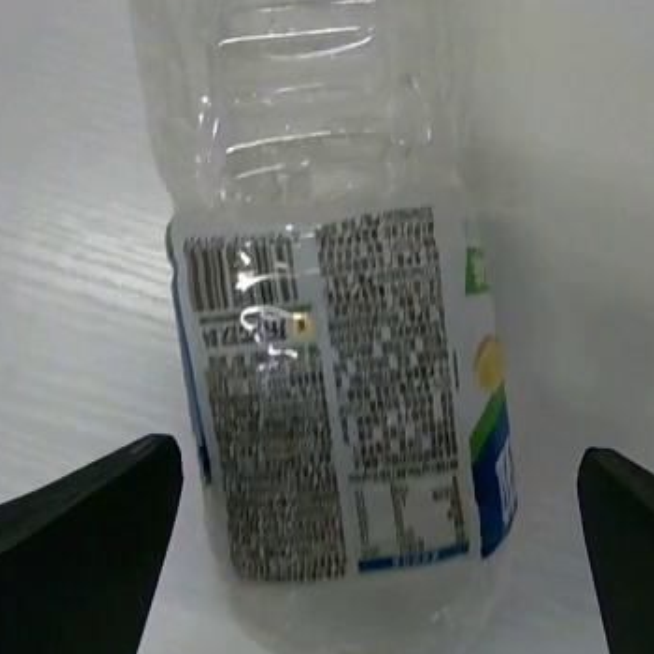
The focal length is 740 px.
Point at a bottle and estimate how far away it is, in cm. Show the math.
Position in the image: (344, 372)
Endpoints: (186, 364), (494, 328)
Size in pixels = √((494 − 186)² + (364 − 328)²) = 310 px
True size ≈ 5.9 cm
Distance = focal length × true size ÷ size in pixels = 740 × 5.9 ÷ 310 = 14.1 cm
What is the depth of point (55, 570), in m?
0.099
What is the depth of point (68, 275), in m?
0.194
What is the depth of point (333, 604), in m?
0.138
